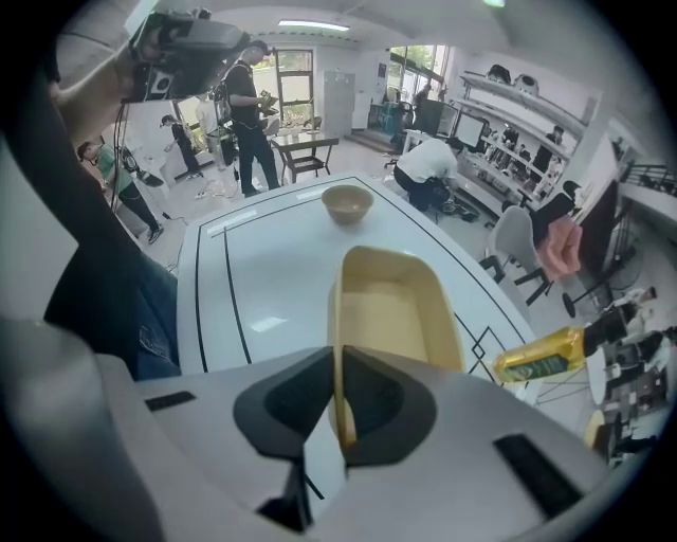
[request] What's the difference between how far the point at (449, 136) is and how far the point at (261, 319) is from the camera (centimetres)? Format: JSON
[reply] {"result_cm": 134}
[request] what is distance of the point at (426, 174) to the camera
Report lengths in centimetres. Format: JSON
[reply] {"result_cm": 128}
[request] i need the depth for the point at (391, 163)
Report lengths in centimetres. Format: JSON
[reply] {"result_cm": 255}
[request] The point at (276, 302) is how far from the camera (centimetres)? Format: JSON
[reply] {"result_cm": 24}
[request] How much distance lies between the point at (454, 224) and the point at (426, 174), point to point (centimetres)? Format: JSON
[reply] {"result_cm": 78}
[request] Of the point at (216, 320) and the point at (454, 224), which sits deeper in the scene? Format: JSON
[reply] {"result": "point at (454, 224)"}
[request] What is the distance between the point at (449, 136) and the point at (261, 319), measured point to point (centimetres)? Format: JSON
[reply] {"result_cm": 289}
